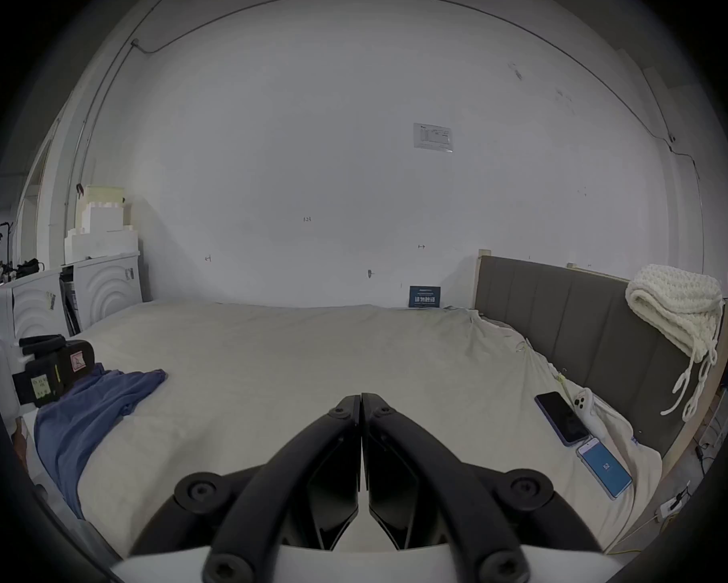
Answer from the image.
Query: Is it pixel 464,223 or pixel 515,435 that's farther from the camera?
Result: pixel 464,223
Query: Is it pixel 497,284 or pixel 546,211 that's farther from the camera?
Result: pixel 546,211
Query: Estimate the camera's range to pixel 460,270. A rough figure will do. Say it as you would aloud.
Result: one thousand one hundred ninety-nine millimetres
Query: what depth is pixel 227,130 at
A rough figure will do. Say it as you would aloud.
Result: one thousand eight millimetres
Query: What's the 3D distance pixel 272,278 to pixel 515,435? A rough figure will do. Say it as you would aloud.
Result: one thousand two hundred forty-three millimetres
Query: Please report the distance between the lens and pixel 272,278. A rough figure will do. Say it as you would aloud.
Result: one thousand two hundred one millimetres
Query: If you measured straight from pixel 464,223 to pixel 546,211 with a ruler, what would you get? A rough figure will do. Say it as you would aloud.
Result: six hundred fifty-five millimetres
